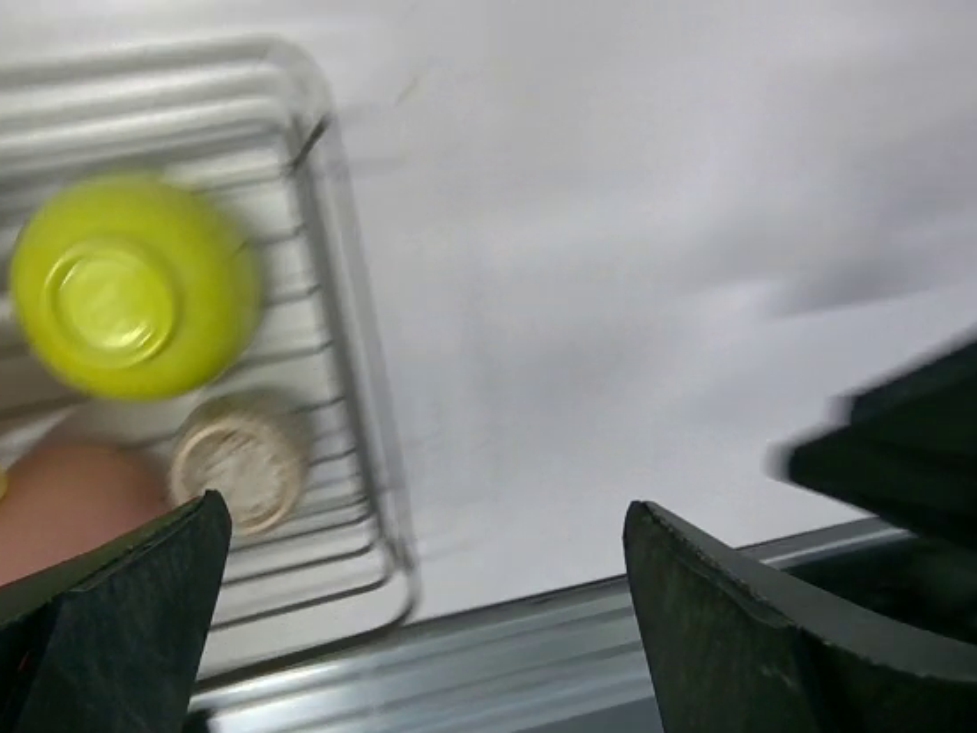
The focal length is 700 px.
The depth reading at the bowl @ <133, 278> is 29cm.
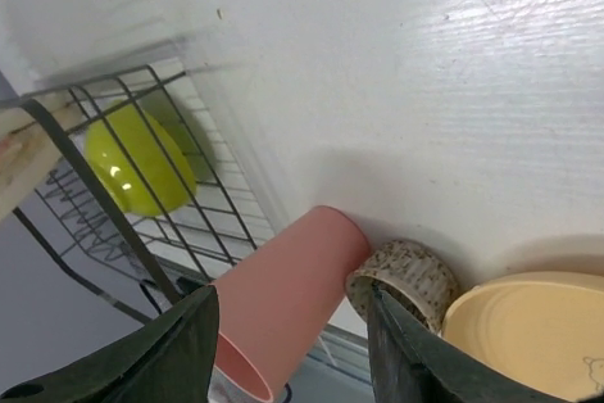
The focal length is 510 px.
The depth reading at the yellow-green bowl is 40cm.
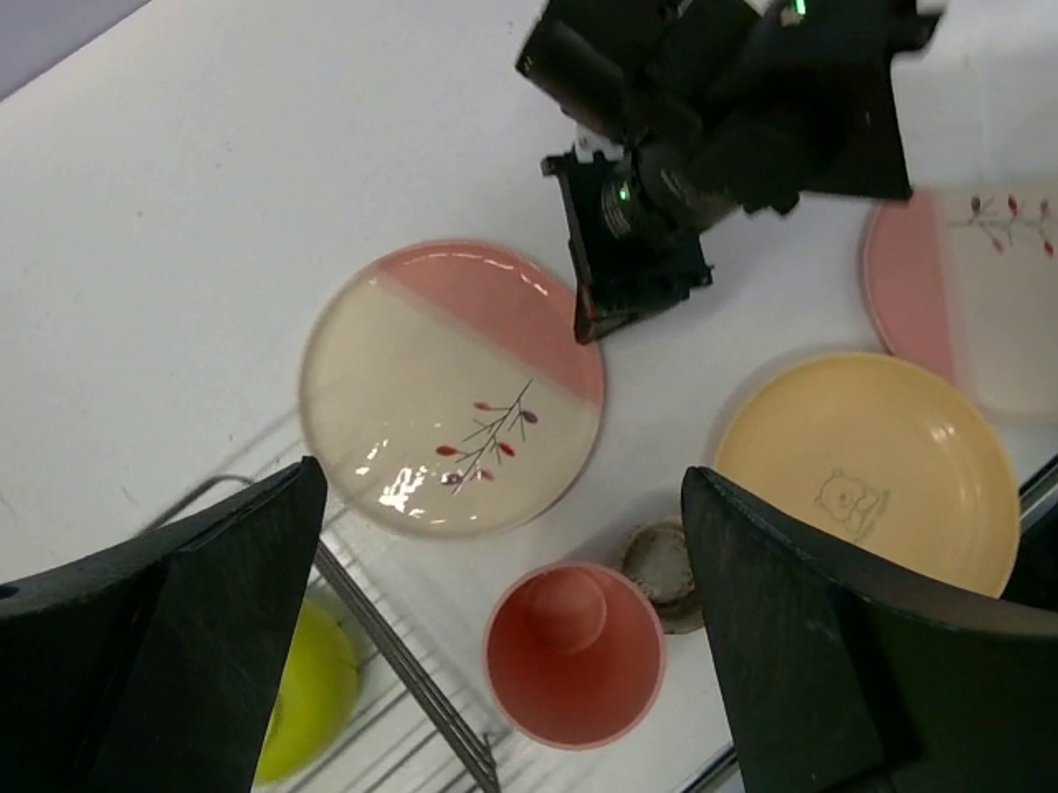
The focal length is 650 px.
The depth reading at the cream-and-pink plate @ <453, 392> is 46cm.
